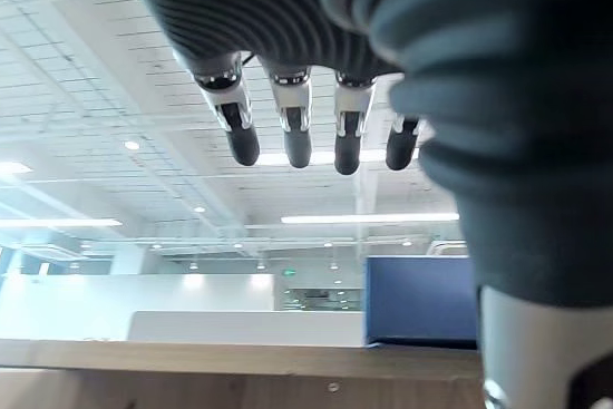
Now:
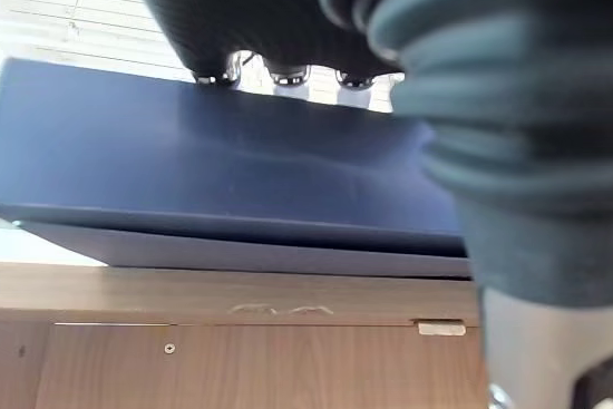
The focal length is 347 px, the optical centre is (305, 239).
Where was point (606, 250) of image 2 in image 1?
on the gripper
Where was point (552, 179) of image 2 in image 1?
on the gripper
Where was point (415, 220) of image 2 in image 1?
hidden
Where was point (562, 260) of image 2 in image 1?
on the gripper
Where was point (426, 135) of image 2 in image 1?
hidden
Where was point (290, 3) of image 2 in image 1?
on the gripper
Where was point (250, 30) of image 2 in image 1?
on the gripper
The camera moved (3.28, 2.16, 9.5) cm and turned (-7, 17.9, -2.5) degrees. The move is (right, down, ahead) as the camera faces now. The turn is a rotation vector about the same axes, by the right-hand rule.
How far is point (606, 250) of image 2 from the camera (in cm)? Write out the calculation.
Same point in image 1: it moves with the camera, so can't triangulate
Depth ≈ 5.2 cm
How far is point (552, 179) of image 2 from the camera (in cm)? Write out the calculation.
Same point in image 1: it moves with the camera, so can't triangulate
Depth ≈ 5.0 cm
